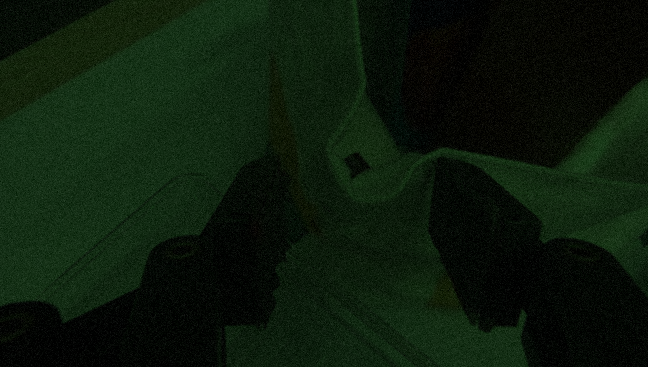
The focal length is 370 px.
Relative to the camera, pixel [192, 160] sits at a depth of 238 mm.
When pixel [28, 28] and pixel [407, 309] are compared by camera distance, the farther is pixel [28, 28].
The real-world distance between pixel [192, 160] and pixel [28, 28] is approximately 1354 mm.
